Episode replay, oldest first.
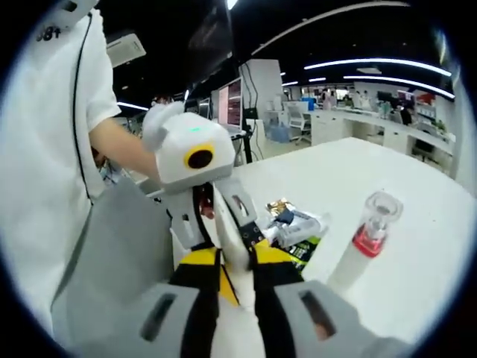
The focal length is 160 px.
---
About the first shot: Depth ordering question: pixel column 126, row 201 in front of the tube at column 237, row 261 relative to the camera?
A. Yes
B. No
B
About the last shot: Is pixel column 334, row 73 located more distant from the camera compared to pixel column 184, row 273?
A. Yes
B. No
A
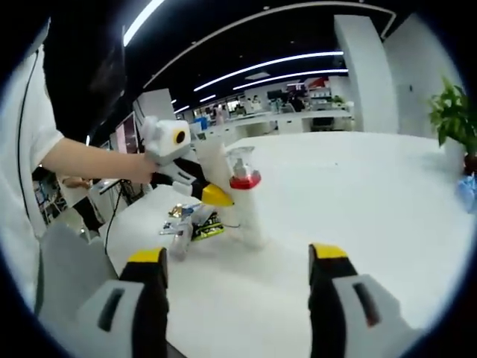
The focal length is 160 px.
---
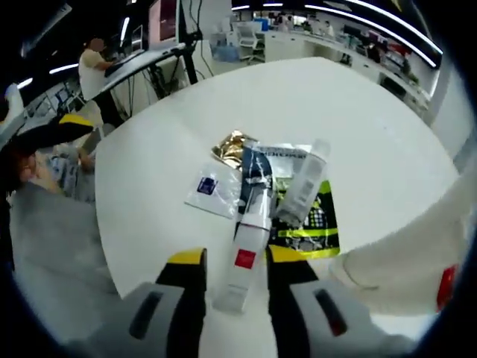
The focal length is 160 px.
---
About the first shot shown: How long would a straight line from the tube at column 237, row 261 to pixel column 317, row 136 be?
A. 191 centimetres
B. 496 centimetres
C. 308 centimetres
C
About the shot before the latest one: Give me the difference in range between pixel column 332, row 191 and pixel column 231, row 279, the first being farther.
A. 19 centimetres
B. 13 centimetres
B
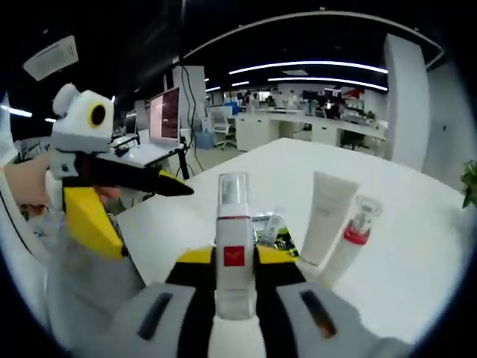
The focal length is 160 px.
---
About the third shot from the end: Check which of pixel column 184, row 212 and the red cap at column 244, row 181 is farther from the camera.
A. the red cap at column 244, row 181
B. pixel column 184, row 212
B
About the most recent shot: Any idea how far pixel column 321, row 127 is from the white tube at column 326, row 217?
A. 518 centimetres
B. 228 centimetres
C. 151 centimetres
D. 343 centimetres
B
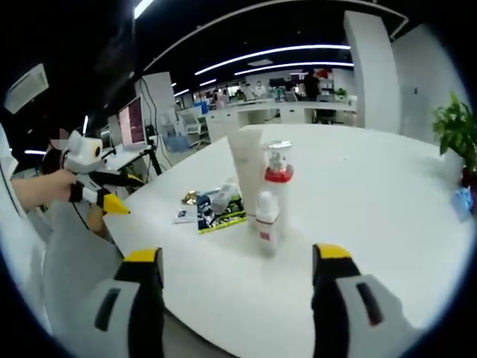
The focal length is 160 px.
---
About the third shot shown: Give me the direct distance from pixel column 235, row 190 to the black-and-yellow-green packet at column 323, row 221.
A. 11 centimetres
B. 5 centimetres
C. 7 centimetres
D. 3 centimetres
A
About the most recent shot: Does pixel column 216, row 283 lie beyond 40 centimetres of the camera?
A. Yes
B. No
B
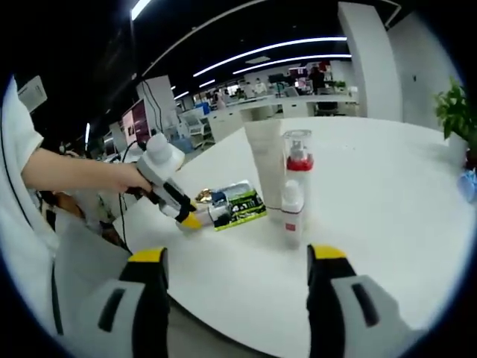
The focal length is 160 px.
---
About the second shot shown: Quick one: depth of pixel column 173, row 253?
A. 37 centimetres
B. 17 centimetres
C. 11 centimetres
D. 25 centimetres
D
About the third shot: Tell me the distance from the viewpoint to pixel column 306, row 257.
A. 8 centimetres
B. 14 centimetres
B
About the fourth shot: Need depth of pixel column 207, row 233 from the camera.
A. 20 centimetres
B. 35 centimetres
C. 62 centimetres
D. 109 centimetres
B
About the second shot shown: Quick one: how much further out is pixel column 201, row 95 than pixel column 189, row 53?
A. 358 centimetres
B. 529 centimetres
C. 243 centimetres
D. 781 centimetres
C
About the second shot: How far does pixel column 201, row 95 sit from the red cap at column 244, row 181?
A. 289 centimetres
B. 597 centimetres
B
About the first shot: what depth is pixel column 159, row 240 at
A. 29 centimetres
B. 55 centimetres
A
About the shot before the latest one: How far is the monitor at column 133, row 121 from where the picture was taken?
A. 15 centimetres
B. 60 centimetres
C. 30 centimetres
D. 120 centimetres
B
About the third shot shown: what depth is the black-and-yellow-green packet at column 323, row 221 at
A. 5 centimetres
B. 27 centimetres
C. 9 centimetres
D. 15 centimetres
D
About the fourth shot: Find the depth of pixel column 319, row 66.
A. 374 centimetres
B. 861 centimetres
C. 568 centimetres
A
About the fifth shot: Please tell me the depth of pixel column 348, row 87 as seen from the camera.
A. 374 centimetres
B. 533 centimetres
A
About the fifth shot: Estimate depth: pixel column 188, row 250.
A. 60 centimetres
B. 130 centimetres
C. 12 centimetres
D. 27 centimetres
D
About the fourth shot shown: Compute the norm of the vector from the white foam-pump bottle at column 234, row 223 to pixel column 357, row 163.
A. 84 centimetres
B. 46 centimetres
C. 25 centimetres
A
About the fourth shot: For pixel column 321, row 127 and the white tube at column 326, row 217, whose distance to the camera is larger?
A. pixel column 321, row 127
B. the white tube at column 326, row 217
A
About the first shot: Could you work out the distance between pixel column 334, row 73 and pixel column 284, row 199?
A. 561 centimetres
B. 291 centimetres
A
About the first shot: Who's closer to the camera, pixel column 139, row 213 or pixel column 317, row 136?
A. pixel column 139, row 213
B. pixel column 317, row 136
A
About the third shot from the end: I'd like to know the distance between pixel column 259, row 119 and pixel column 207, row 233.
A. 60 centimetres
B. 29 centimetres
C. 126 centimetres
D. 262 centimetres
D
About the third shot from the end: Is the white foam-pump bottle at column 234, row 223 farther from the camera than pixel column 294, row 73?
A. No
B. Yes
A
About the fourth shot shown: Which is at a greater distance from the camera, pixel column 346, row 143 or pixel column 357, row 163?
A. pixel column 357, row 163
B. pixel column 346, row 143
B
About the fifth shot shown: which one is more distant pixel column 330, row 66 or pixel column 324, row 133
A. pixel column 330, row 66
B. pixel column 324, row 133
A
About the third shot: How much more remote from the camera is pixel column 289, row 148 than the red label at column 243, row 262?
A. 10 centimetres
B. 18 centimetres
A
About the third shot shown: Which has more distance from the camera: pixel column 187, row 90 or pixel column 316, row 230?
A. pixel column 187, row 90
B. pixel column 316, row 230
A
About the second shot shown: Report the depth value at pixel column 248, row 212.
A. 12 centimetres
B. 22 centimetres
B
